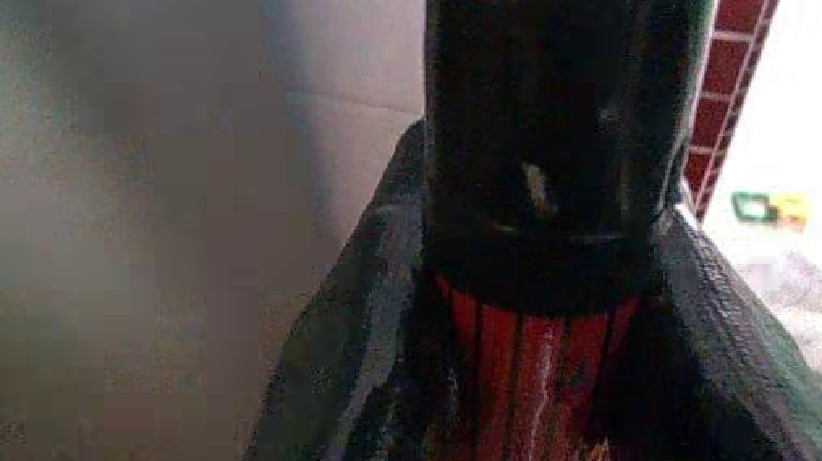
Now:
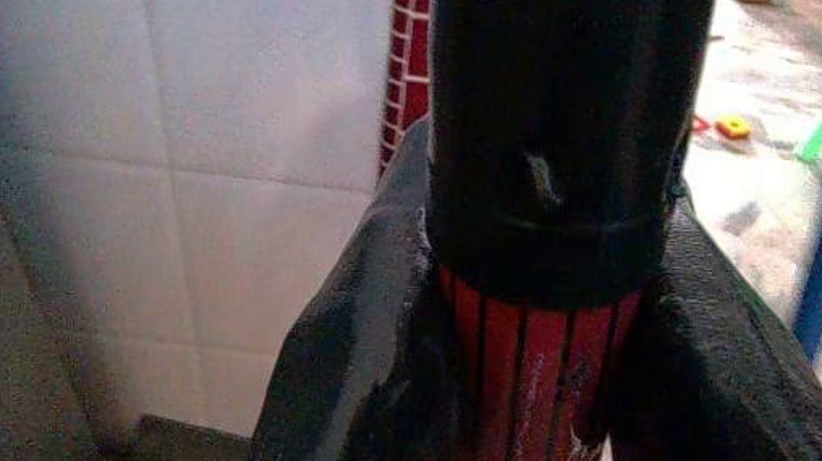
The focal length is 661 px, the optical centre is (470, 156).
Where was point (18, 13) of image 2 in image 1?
out of view
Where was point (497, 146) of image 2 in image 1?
on the gripper
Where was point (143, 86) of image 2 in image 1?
[414, 30]
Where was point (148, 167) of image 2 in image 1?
[409, 107]
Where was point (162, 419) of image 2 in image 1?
hidden
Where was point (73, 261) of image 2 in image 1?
[336, 189]
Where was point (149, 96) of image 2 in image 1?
[419, 39]
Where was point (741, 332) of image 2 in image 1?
on the gripper
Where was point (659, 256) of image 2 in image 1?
on the gripper
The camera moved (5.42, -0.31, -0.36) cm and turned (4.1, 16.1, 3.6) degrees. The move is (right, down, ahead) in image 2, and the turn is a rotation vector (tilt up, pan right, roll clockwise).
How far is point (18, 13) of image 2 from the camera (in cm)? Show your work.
Same point in image 1: out of view, so can't triangulate
Depth by eye ≈ 46.7 cm
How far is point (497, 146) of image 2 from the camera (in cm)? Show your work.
Same point in image 1: it moves with the camera, so can't triangulate
Depth by eye ≈ 5.6 cm
